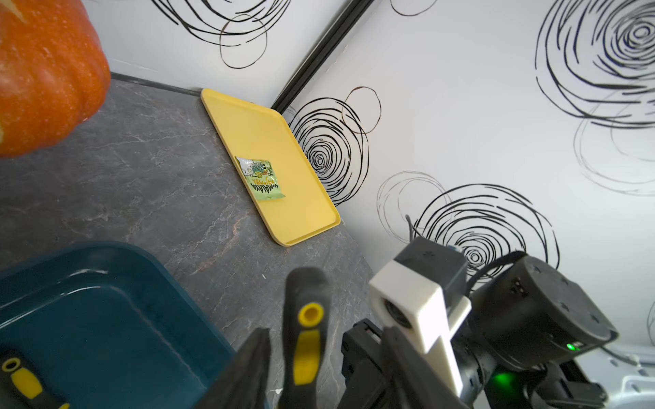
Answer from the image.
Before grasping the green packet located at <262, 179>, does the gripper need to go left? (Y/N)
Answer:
Y
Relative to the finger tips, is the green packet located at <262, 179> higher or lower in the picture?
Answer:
higher
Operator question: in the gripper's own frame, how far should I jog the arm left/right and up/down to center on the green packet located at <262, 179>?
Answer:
left 13.6cm / down 8.6cm
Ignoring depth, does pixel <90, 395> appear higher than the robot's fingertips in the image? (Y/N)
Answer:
N
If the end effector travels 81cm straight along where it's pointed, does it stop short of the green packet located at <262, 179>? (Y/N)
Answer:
N
